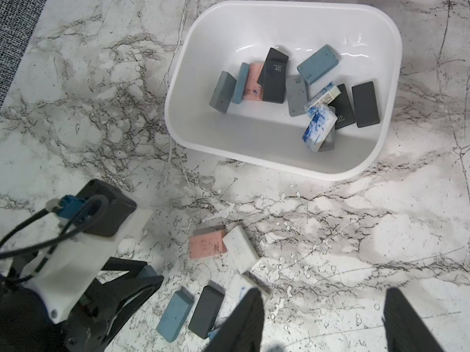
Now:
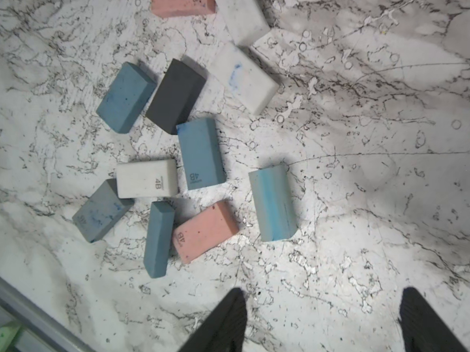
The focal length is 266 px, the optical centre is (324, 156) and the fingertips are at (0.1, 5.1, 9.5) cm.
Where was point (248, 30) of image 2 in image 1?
[247, 265]
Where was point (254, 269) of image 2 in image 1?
out of view
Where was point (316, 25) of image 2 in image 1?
[286, 253]
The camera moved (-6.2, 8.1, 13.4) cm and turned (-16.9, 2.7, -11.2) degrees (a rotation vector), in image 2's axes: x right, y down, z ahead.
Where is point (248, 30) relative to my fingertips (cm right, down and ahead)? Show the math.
Same point in image 1: (247, 265)
Lens distortion: small, but non-square pixels can throw off triangulation
Estimated depth ≈ 17.7 cm
Right of the camera ≈ -5.1 cm
Down from the camera ≈ -7.8 cm
Offset = (right, down, depth) - fingertips = (-5.1, -7.8, 17.7) - (0.1, 5.1, 9.5) = (-5.2, -12.9, 8.2) cm
Between the fingers? no
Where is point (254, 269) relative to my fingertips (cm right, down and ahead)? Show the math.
Same point in image 1: out of view, so can't triangulate
Estimated depth ≈ 19.1 cm
Right of the camera ≈ -5.0 cm
Down from the camera ≈ 7.6 cm
Offset = (right, down, depth) - fingertips = (-5.0, 7.6, 19.1) - (0.1, 5.1, 9.5) = (-5.1, 2.5, 9.6) cm
Between the fingers? no
